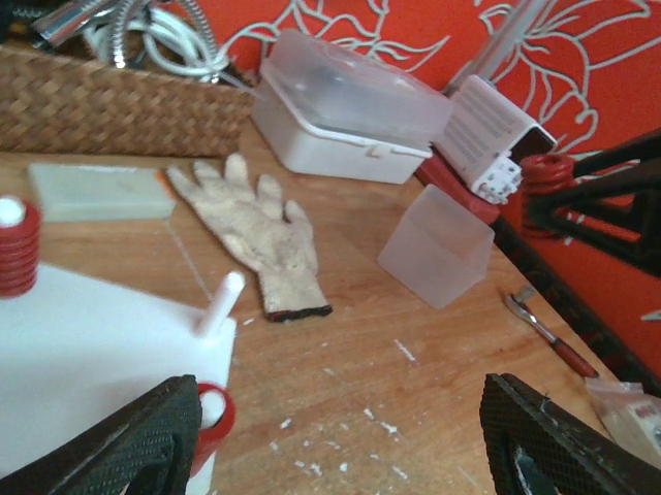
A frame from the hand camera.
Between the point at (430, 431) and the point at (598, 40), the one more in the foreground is the point at (430, 431).
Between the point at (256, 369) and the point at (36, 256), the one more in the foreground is the point at (36, 256).
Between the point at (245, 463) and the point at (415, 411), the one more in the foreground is the point at (245, 463).
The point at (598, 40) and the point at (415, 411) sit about 27.3 inches from each other.
